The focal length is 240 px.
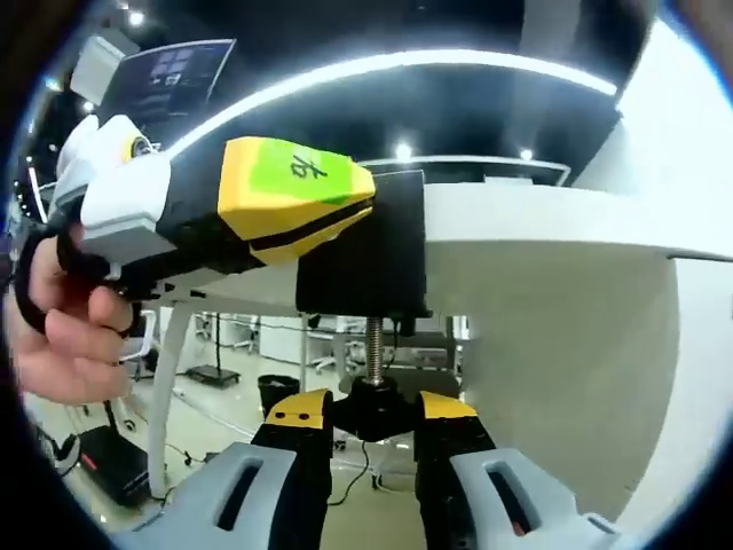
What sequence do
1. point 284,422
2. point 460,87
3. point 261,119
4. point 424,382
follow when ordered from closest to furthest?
point 284,422 < point 424,382 < point 460,87 < point 261,119

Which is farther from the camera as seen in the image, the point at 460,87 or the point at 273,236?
the point at 460,87

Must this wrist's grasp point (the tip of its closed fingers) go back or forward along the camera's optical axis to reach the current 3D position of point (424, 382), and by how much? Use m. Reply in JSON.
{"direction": "forward", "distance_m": 0.822}

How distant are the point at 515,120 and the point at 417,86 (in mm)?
1247

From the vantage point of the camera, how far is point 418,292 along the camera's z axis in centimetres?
7.6

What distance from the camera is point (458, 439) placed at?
0.062 metres

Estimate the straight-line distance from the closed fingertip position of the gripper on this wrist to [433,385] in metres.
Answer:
0.909

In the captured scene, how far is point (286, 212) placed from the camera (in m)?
0.060

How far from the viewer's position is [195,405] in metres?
1.051

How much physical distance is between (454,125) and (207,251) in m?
3.120

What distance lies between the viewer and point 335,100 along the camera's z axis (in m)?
2.134

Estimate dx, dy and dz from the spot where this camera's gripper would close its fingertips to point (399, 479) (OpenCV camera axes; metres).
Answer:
(0.075, 0.757, 0.581)

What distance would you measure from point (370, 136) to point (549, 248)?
3.192m

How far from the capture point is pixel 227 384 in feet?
5.156

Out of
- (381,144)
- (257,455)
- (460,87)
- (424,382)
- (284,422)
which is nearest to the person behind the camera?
(257,455)

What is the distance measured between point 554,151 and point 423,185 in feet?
12.313

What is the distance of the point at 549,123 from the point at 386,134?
2.108 m

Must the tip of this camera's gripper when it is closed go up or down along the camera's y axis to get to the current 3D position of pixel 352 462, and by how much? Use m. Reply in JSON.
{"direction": "down", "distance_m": 0.771}

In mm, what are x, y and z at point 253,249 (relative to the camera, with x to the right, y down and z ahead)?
(-42, -9, 74)

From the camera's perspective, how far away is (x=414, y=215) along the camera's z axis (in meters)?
0.080

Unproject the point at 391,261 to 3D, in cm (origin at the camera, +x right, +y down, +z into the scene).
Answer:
(0.4, -0.5, 7.9)

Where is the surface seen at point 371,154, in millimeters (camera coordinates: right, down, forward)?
(-81, -1685, 3055)

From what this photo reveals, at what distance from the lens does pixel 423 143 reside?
278.9 centimetres

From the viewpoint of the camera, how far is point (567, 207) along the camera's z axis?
2.71 inches

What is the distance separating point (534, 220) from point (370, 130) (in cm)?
310.7

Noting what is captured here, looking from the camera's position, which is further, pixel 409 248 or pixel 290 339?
pixel 290 339

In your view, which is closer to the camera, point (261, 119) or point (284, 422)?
point (284, 422)
